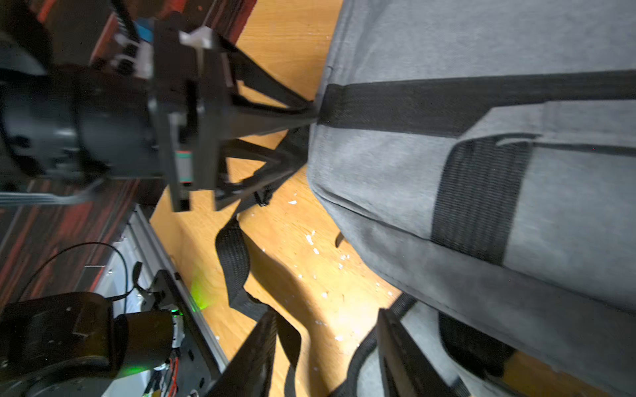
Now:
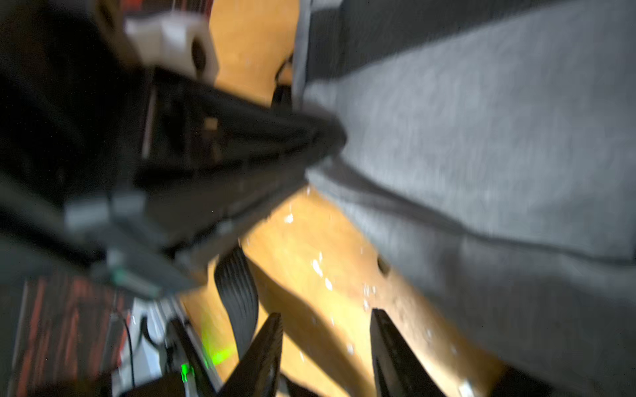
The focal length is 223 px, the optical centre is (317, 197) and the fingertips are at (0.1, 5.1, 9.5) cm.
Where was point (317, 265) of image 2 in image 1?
[309, 238]
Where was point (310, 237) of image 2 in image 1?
[307, 218]
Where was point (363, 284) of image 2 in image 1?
[341, 252]
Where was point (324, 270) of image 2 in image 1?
[314, 241]
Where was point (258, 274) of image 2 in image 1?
[250, 244]
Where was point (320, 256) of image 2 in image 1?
[313, 232]
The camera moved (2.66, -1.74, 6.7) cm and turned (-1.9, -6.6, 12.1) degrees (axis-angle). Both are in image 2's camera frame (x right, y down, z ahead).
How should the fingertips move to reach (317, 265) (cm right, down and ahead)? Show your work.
Match in image 1: (309, 238)
Lens distortion: small
Corrected for the turn = (309, 238) rotated by (1.9, 6.6, -12.1) degrees = (343, 229)
Shift in y = 229 - 265 = -36 px
Pixels from centre = 229 - 197 = 32 px
Depth = (focal length * move down - pixels from centre * move ahead) / shift = (223 * (-1.74) - 32 * 6.7) / (-36) = (-388.02 - 214.4) / (-36) = -602.42 / (-36) = 16.7 cm
Right of the camera: about 0.0 cm
Down from the camera: about 4.8 cm
Offset = (right, down, depth) - fingertips = (0.0, 4.8, 16.7) - (0.1, 5.1, 9.5) = (-0.1, -0.3, 7.2) cm
If I closed now, would that point be between the fingertips? no
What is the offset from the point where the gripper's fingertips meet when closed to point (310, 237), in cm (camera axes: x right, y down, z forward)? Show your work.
Match in image 1: (307, 218)
Lens distortion: small
Corrected for the turn = (307, 218) rotated by (1.9, 6.6, -12.1) degrees = (336, 210)
Shift in y = 210 - 237 = -27 px
Pixels from centre = 210 - 197 = 13 px
Depth = (focal length * move down - pixels from centre * move ahead) / shift = (223 * (-1.74) - 13 * 6.7) / (-27) = (-388.02 - 87.1) / (-27) = -475.12 / (-27) = 17.6 cm
Right of the camera: about -0.5 cm
Down from the camera: about 3.0 cm
Offset = (right, down, depth) - fingertips = (-0.5, 3.0, 17.6) - (0.1, 5.1, 9.5) = (-0.6, -2.1, 8.1) cm
If I closed now, would that point be between the fingertips? no
